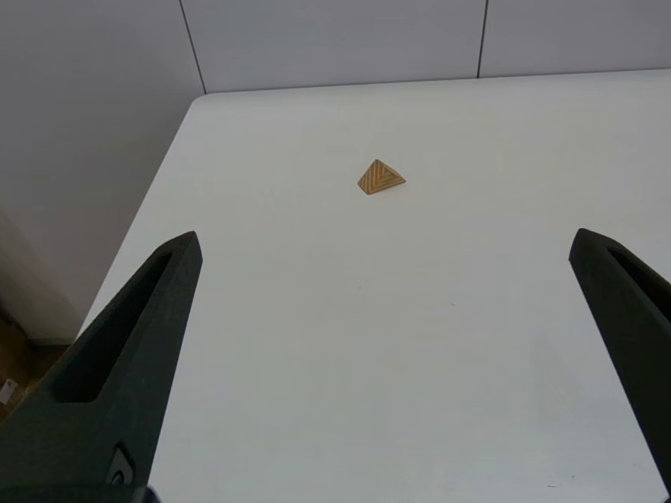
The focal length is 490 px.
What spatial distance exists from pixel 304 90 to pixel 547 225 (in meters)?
0.41

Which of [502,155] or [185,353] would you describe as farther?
[502,155]

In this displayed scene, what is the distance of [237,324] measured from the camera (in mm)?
407

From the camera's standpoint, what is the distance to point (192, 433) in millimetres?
339

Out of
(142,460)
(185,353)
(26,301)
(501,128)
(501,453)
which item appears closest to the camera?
(142,460)

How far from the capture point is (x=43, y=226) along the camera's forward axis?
94.4 centimetres

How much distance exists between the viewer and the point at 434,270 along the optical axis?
436 mm

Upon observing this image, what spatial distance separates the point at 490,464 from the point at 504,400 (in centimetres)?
4.9

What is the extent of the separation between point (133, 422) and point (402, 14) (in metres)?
0.68

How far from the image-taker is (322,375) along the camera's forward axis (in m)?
0.36

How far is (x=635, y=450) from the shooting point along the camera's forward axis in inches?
11.96

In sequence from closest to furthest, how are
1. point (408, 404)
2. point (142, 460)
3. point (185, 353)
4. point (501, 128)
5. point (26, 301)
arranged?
1. point (142, 460)
2. point (408, 404)
3. point (185, 353)
4. point (501, 128)
5. point (26, 301)

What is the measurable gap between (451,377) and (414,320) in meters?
0.06

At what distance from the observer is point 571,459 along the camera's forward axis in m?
0.30

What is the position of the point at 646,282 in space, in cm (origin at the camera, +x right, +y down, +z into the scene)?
(6.1, 0.6, 9.3)

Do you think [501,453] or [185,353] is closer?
[501,453]

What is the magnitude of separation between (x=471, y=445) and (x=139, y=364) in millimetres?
285

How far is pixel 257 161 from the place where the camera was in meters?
0.59

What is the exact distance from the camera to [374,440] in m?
0.32

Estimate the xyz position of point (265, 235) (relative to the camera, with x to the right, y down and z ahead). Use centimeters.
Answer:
(-6.8, -1.5, 48.7)

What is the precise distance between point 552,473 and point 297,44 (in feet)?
1.98

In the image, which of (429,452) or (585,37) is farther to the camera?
(585,37)

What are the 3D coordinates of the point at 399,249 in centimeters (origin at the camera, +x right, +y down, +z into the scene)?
(6.0, -0.1, 45.7)
